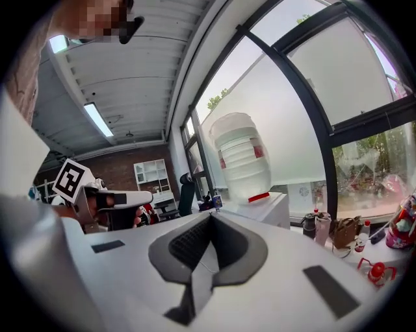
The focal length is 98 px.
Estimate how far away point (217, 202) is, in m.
1.51
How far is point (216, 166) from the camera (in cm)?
167.0
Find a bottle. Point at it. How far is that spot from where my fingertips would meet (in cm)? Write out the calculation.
Where the fingertips would meet: pixel (204, 211), depth ~ 10.7 cm
Bottle: pixel (241, 159), depth ~ 43.0 cm
Forward = object depth - fingertip depth = 43.0 - 10.7 = 32.3 cm
Right of the fingertips ~ 14.8 cm
Down from the fingertips ~ -7.5 cm
Straight-line distance = sqrt(forward**2 + right**2 + down**2) = sqrt(32.3**2 + 14.8**2 + (-7.5)**2) = 36.3 cm
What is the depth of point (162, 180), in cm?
303.5
